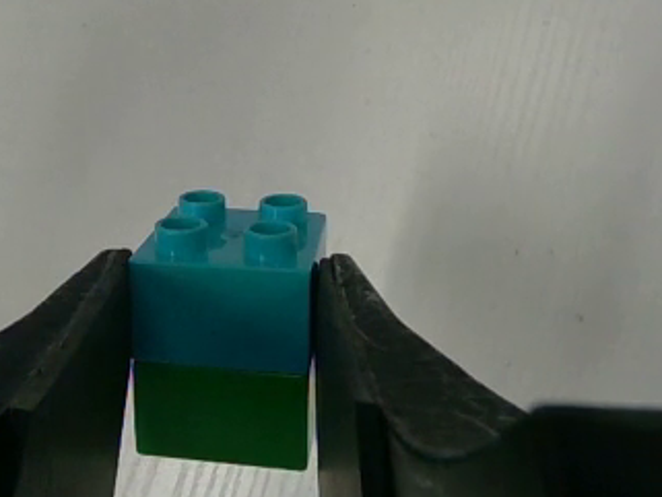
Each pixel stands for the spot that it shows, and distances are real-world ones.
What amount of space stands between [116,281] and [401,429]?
2.62 inches

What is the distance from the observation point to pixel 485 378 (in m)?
0.255

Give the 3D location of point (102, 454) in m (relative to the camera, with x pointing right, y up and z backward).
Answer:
(-0.033, -0.029, -0.115)

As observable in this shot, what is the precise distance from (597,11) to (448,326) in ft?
0.359

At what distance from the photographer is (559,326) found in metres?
0.252

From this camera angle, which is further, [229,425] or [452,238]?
[452,238]

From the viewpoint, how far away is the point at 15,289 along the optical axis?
0.940ft

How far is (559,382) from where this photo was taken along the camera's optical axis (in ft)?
0.824

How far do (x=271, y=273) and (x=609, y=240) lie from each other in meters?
0.150

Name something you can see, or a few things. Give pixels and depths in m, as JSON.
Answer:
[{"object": "green brick", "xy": [223, 417], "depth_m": 0.144}]

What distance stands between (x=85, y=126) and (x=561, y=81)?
0.165 m

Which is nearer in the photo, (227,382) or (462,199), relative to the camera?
(227,382)

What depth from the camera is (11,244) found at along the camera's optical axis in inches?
11.36

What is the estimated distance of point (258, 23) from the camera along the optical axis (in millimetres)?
277

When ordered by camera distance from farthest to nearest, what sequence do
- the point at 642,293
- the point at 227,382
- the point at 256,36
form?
the point at 256,36, the point at 642,293, the point at 227,382

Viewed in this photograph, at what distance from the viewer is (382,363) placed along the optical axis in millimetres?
96

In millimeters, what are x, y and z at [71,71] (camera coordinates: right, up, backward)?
(-97, 66, -290)

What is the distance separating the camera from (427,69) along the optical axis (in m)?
0.265
